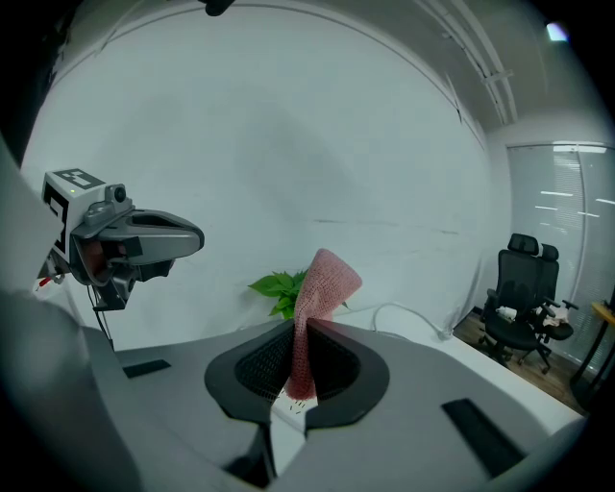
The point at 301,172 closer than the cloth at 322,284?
No
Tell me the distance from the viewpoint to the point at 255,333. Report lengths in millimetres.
It's about 75 millimetres away.
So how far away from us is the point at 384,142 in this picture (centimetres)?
About 43 centimetres.
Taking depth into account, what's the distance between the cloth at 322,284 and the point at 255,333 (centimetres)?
It's about 6 centimetres.
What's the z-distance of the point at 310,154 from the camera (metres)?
The camera is 0.37 metres from the point at 310,154.
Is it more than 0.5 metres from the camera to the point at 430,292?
Yes
